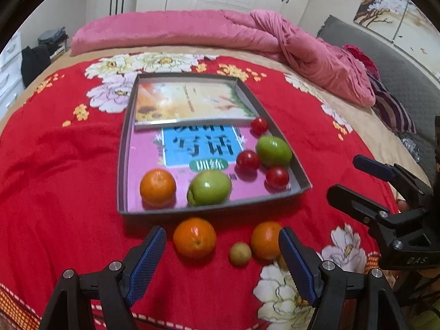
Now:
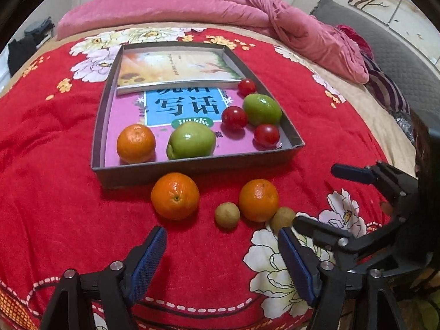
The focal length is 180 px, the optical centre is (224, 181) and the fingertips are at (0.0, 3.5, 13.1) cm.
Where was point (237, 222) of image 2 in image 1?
[248, 260]
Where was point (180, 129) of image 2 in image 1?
[200, 177]
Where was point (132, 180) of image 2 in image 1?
[155, 222]
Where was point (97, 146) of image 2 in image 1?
[121, 188]
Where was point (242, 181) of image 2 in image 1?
[254, 222]
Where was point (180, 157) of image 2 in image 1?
[200, 204]
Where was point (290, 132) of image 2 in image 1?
[299, 174]
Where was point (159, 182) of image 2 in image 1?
[182, 227]
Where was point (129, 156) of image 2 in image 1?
[152, 200]
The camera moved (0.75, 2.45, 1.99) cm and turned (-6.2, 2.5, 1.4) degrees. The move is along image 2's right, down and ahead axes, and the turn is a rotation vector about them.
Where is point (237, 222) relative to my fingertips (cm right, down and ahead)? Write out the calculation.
In image 1: (248, 260)
Lens distortion: too large to triangulate
Depth by eye ~ 16.1 cm
Right of the camera = (x - centre x) * depth / focal length = (237 - 224) * 16.1 / 180 = 1.2 cm
Down from the camera = (y - centre y) * depth / focal length = (222 - 181) * 16.1 / 180 = 3.7 cm
Offset = (right, down, depth) - fingertips = (1.2, 3.7, 16.1) - (0.0, 3.5, 13.1) = (1.2, 0.2, 3.0) cm
Between the fingers? no
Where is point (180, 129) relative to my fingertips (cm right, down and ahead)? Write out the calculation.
In image 1: (200, 177)
Lens distortion: too large to triangulate
Depth by eye ~ 15.2 cm
Right of the camera ~ -3.9 cm
Down from the camera ~ -4.6 cm
Offset = (right, down, depth) - fingertips = (-3.9, -4.6, 15.2) - (0.0, 3.5, 13.1) = (-3.9, -8.1, 2.1) cm
Between the fingers? no
